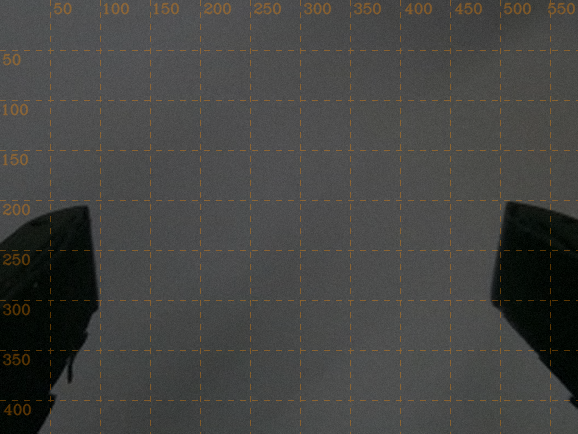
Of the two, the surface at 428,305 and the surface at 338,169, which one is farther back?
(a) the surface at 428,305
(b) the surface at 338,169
b
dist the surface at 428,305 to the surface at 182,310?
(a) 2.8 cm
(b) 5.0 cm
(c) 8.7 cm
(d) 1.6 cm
c
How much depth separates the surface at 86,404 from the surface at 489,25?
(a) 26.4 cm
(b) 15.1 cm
b
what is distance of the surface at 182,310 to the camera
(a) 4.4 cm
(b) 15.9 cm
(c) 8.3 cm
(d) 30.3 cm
b
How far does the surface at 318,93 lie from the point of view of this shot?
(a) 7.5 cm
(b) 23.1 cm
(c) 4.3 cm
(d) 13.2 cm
b
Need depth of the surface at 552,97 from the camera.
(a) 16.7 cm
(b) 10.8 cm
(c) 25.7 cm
c
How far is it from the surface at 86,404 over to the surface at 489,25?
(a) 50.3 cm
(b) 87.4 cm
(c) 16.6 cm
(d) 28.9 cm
d
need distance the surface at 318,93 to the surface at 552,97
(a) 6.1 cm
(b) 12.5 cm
b
